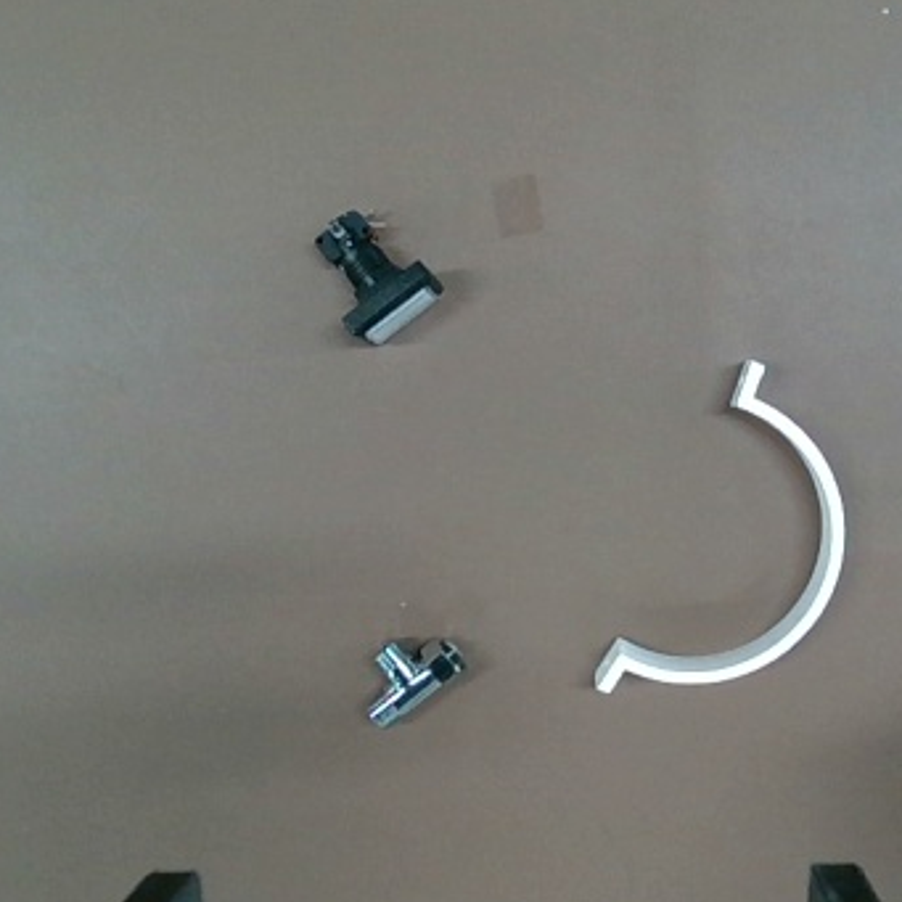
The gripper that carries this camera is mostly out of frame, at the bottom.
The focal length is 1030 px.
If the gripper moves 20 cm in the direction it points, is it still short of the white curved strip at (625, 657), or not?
Yes

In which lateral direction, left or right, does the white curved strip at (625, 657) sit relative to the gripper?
Right

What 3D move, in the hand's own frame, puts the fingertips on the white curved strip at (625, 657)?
Right: 3.6 cm, then down: 5.5 cm, then forward: 38.8 cm

